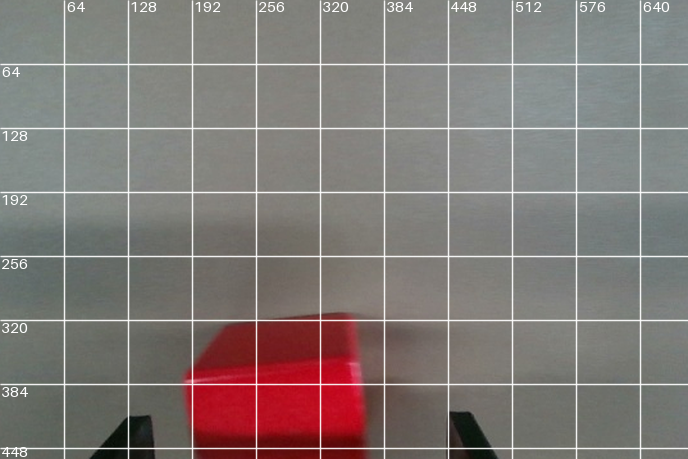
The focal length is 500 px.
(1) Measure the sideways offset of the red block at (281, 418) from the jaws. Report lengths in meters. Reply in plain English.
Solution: From here, 0.005 metres to the left.
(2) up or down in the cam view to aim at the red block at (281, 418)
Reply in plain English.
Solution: Should be up.
